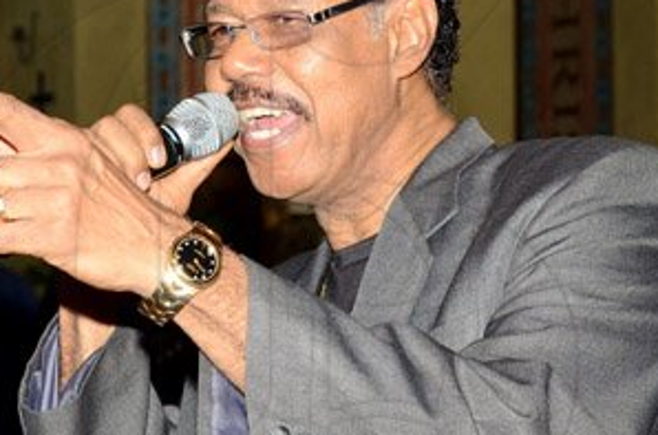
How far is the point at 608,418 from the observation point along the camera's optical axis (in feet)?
5.51

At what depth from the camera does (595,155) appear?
72.4 inches

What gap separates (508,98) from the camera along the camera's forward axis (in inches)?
84.8

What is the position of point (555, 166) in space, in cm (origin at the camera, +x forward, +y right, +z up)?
(185, 18, 4)

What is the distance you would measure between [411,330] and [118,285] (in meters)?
0.24

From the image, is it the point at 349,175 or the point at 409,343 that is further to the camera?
the point at 349,175

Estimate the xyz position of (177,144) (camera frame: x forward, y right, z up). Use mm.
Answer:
(1675, -112, 54)

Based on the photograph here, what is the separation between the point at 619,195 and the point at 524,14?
0.40 metres

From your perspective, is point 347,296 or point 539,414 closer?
point 539,414

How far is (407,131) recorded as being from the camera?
2.02m

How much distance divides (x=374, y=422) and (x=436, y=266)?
30 cm

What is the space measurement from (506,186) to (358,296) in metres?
0.15

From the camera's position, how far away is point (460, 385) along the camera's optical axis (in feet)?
5.28

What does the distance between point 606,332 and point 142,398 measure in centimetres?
46

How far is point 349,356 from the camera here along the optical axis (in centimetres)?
161

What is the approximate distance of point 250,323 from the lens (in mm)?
1595

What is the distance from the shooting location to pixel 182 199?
1.79 metres

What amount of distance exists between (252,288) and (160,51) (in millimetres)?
357

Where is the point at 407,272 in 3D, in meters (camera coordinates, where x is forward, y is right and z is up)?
(1.88, 0.06, -0.05)

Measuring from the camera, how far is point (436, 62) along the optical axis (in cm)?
206

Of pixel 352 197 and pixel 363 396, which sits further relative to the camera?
pixel 352 197
